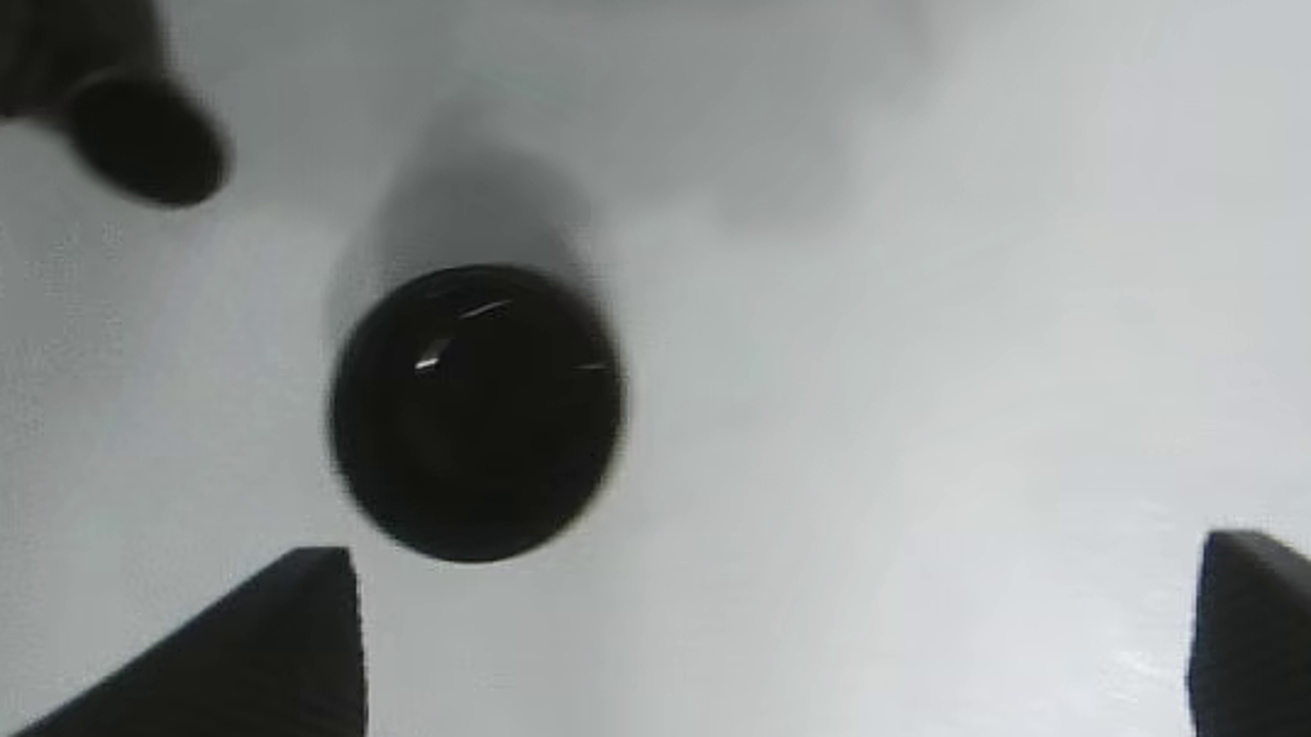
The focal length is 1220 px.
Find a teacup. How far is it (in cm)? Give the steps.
Location: (472, 408)
Edge pixels: (476, 264), (476, 562)
Size in the image = 562 - 264 = 298 px
True size ≈ 6.1 cm
Distance = focal length · true size / size in the image = 1220 · 6.1 / 298 = 25.0 cm
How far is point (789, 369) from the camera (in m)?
0.261
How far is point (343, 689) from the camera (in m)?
0.089
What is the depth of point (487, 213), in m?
0.257
